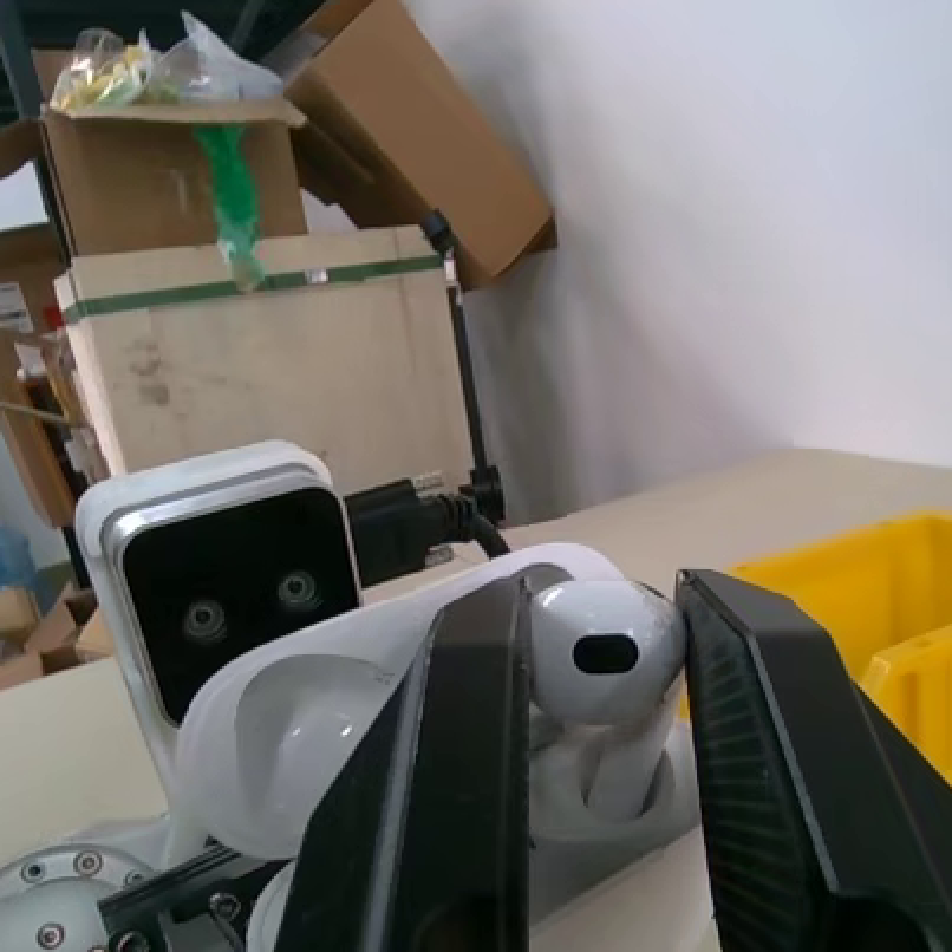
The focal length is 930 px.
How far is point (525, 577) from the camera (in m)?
0.100
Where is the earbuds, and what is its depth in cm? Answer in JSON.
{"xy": [605, 653], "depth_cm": 9.1}
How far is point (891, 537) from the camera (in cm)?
47.1
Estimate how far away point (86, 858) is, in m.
0.218
